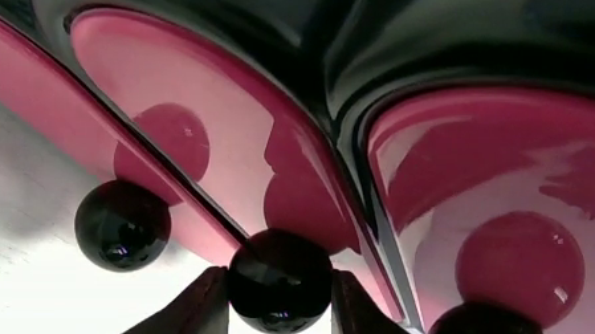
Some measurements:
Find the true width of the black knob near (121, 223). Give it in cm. about 2.9 cm
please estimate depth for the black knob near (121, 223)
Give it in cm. about 16.0 cm
